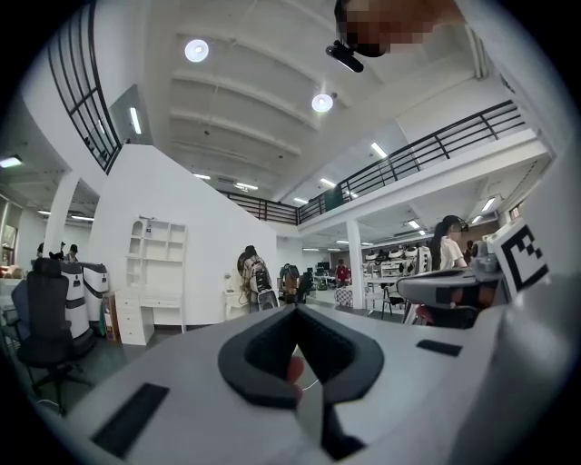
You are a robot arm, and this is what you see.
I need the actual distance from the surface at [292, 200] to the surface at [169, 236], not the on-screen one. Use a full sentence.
From the surface at [292, 200] to the surface at [169, 236] it is 7.24 m.
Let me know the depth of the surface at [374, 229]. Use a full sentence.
As far as I can tell, the surface at [374, 229] is 5.08 m from the camera.
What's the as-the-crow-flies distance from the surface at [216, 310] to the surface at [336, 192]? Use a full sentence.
The vector from the surface at [216, 310] to the surface at [336, 192] has a length of 4.38 m.
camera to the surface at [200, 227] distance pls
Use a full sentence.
The depth of the surface at [200, 227] is 2.30 m.
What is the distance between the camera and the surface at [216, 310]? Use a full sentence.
From the lens, the surface at [216, 310] is about 2.14 m away.
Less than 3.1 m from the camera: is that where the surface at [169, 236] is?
Yes.
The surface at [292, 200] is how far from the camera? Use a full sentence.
Along the camera's viewing axis, the surface at [292, 200] is 8.45 m out.
